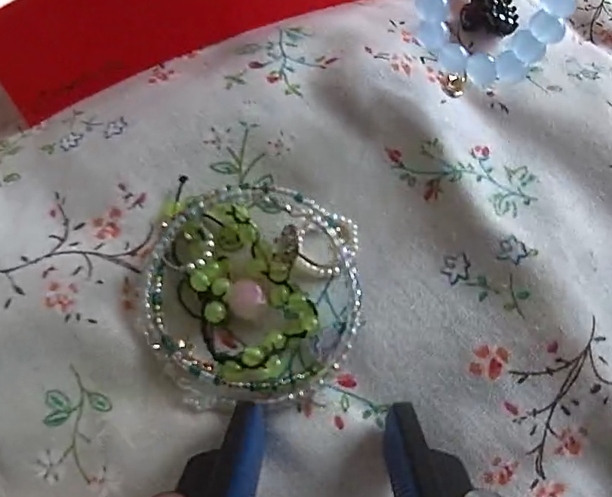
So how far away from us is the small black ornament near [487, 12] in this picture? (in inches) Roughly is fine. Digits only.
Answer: 7
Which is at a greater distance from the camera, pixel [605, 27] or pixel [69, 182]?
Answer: pixel [605, 27]
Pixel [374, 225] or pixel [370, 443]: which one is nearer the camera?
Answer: pixel [370, 443]
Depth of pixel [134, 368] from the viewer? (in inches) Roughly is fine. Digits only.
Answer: 5
